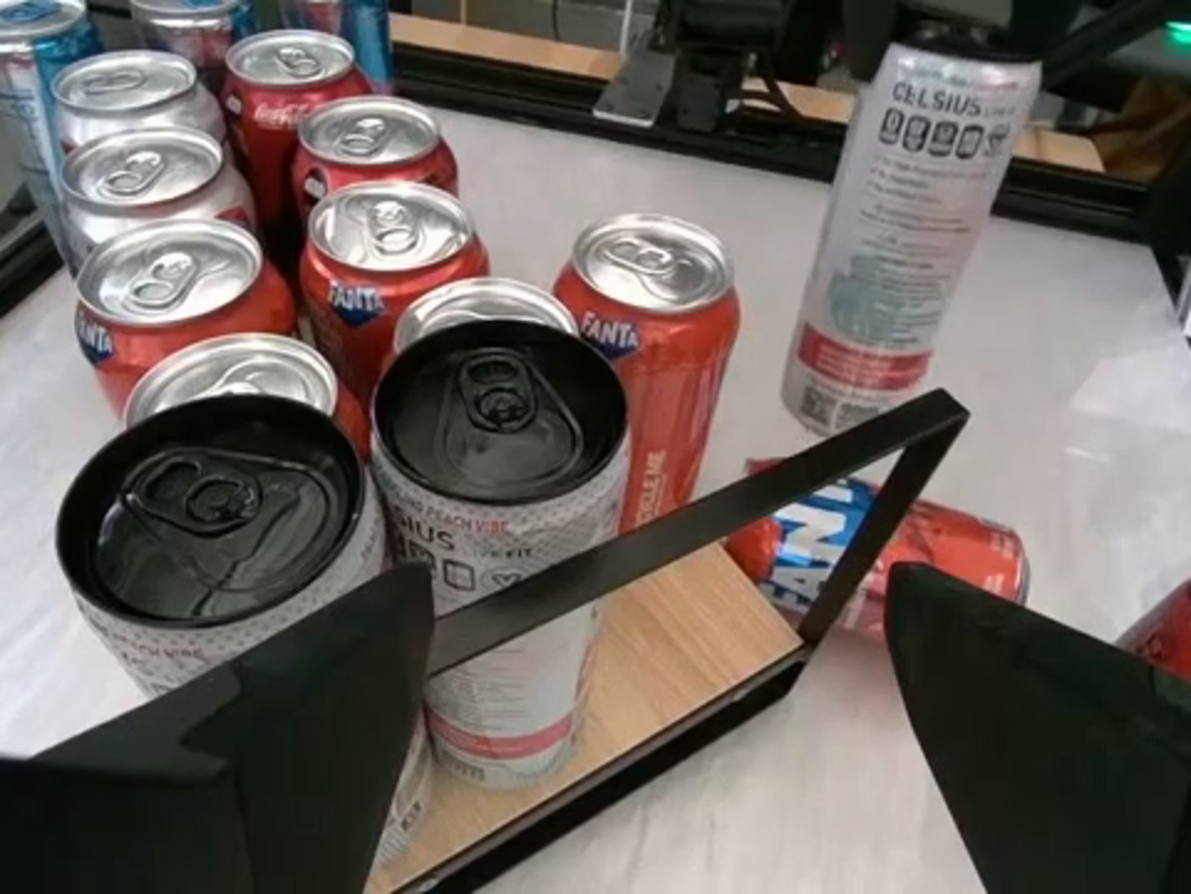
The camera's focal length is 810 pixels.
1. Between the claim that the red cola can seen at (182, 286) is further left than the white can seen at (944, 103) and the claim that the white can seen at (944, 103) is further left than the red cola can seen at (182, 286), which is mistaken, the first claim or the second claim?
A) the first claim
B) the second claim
B
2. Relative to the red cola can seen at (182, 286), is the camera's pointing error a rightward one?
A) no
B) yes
B
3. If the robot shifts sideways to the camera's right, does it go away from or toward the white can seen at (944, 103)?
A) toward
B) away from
A
